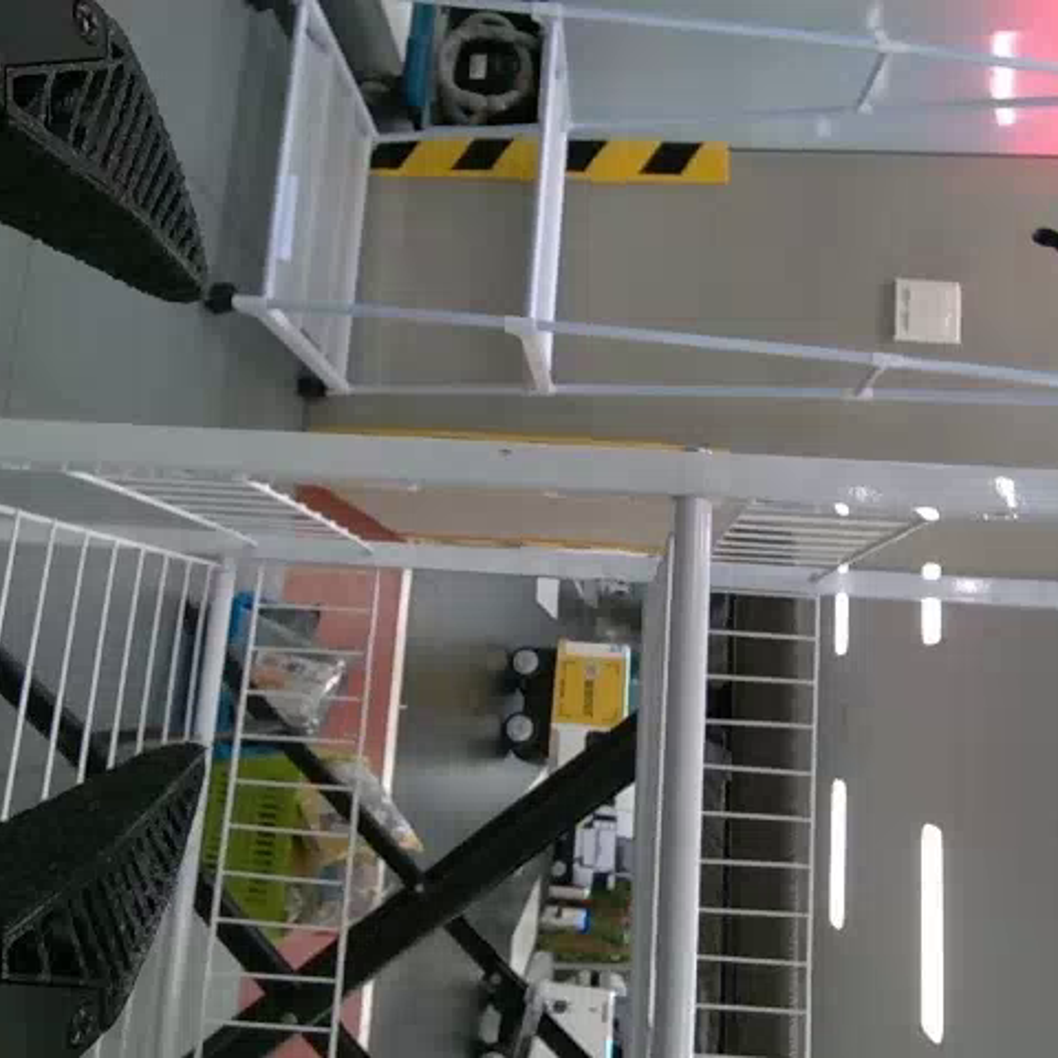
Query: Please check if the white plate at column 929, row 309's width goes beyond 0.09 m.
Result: Yep
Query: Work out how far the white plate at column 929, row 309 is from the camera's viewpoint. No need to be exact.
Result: 63 in
